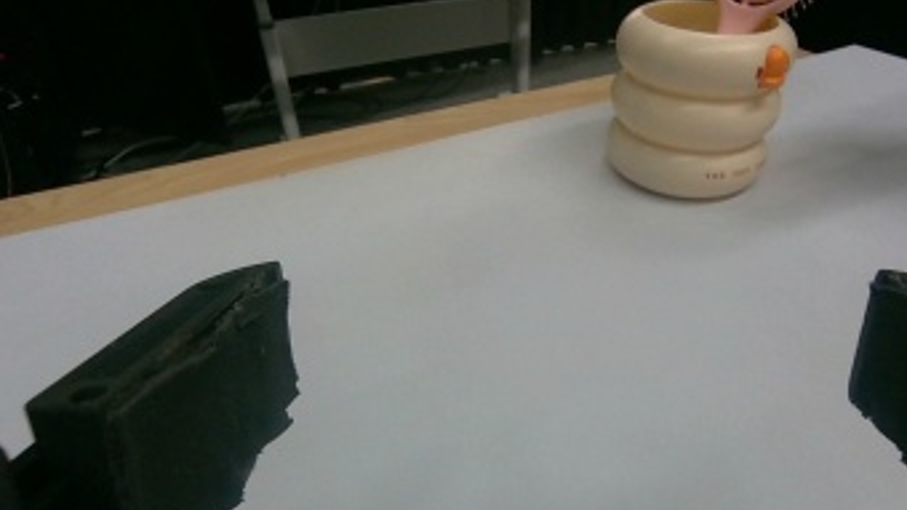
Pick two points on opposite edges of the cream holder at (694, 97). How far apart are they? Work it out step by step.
Physical span ≈ 9.5 cm
Edges: (618, 80), (776, 119)
Span in the image = √((776 - 618)² + (119 - 80)²) = 163 px
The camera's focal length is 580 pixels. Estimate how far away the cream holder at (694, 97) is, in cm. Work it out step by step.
Depth = focal length × physical span / span in the image = 580 × 9.5 / 163 = 33.8 cm
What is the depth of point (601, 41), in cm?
257.4
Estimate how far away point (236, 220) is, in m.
0.340
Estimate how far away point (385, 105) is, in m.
2.088
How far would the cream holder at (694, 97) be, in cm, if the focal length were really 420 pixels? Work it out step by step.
Depth = focal length × physical span / span in the image = 420 × 9.5 / 163 = 24.5 cm
